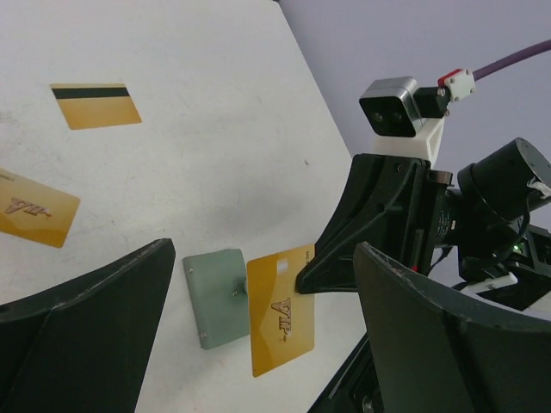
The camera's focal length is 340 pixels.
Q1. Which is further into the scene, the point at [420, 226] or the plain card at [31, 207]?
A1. the plain card at [31, 207]

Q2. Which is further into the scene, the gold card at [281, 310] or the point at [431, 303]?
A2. the gold card at [281, 310]

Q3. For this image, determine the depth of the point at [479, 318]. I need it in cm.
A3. 6.9 centimetres

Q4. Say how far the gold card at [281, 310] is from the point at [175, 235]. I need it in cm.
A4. 20.7 centimetres

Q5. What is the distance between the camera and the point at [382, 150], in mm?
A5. 278 millimetres

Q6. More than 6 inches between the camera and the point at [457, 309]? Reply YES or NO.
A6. NO

